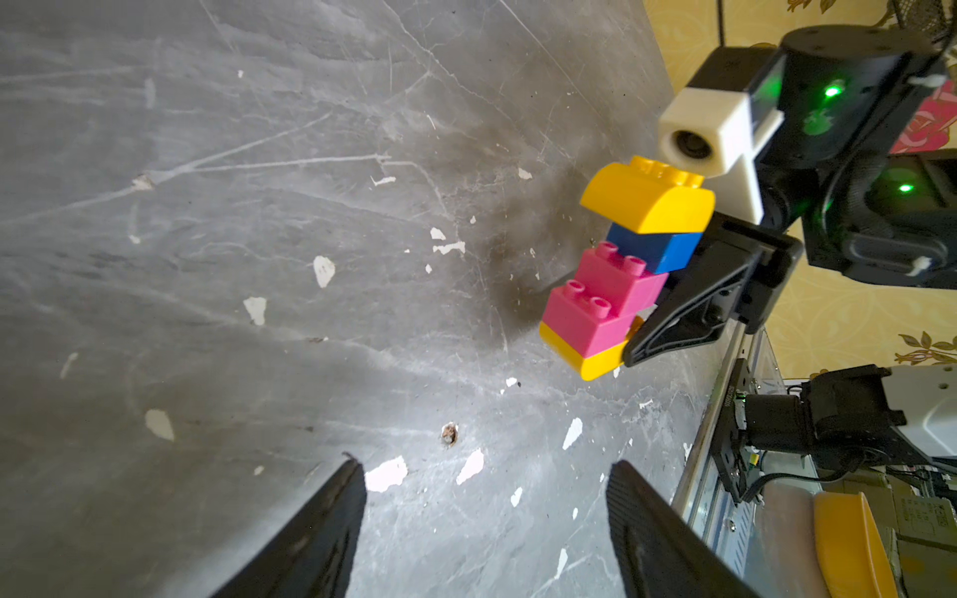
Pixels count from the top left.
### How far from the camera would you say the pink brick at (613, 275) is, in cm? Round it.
about 16 cm

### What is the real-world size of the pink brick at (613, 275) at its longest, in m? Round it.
about 0.04 m

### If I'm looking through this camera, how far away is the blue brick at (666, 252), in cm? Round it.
about 16 cm

